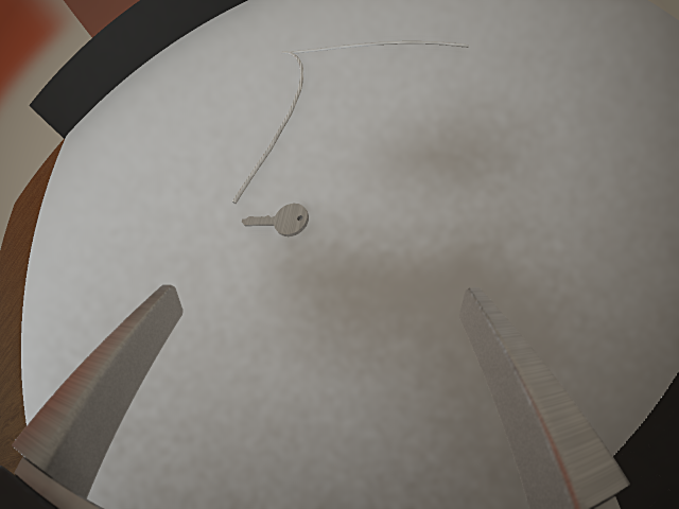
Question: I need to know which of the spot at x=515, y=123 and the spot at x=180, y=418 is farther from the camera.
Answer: spot at x=515, y=123

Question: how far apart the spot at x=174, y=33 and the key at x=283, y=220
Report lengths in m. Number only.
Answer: 0.686

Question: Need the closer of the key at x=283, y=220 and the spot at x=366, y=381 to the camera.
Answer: spot at x=366, y=381

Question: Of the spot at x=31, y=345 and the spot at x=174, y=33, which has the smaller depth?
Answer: spot at x=31, y=345

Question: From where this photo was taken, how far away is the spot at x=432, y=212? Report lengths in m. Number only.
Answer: 0.170

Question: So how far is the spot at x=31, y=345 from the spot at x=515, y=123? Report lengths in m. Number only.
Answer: 0.578

